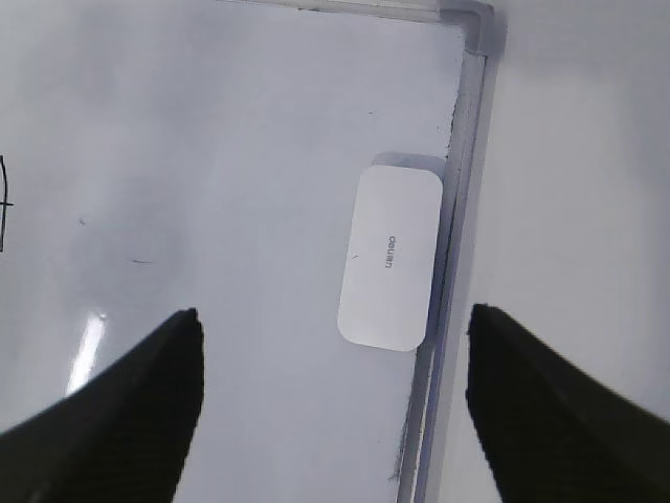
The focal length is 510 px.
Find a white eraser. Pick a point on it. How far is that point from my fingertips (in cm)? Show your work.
Where the fingertips would meet: pixel (332, 340), depth: about 12.1 cm
White eraser: pixel (384, 299), depth: about 36.6 cm
Ahead = object depth - fingertip depth = 36.6 - 12.1 = 24.5 cm
Right of the fingertips: about 3.5 cm
Down from the fingertips: about 2.2 cm
Total distance = sqrt(ahead^2 + right^2 + down^2) = sqrt(24.5^2 + 3.5^2 + 2.2^2) = 24.8 cm
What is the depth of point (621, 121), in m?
0.405
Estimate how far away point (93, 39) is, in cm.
46.9
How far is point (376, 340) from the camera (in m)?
0.362
